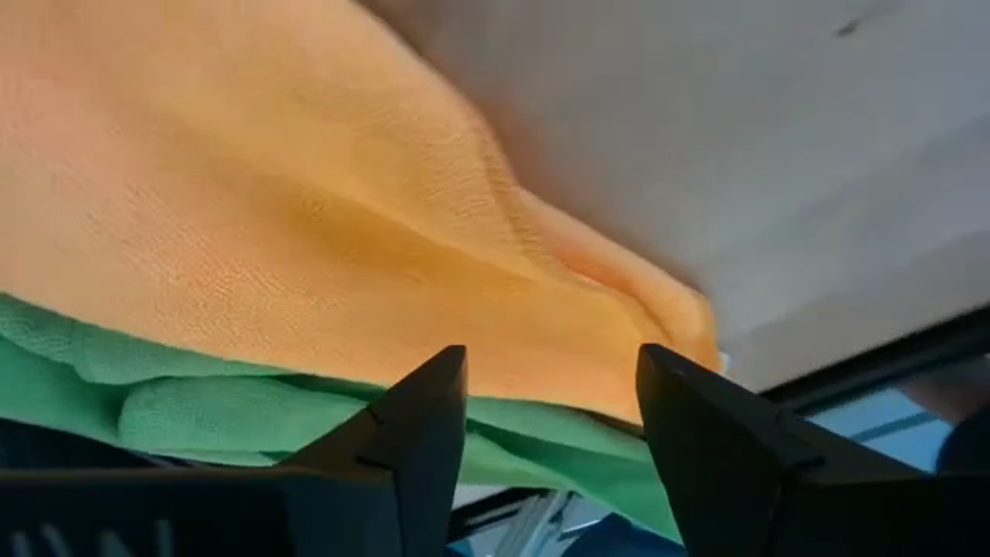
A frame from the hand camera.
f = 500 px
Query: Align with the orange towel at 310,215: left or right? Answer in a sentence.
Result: Relative to the end effector, the orange towel at 310,215 falls on the left.
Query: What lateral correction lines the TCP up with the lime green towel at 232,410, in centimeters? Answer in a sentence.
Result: For the fingers to line up with the lime green towel at 232,410, the hand should shift 12.0 centimeters left.
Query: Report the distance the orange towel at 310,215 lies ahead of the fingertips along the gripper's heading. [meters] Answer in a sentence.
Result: Along the gripper's pointing direction, the orange towel at 310,215 lies ahead of the fingertips by 0.051 meters.
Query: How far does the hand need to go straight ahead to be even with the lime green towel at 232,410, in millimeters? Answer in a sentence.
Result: Measured along the approach axis, the fingertips are short of the lime green towel at 232,410 by 77 millimeters.
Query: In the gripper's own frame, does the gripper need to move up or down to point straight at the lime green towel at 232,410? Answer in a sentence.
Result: To aim directly at the lime green towel at 232,410, the end effector must shift, in its own frame, down.
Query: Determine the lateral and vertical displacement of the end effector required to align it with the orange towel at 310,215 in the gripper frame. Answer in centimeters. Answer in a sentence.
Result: To center the orange towel at 310,215 on the tool axis, the gripper moves 6.7 centimeters left and 2.3 centimeters up.
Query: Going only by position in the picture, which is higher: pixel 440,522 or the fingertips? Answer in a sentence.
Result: In the picture, the fingertips appear higher than pixel 440,522.
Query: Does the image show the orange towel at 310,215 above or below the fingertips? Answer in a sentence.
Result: The orange towel at 310,215 appears above the fingertips in the image.
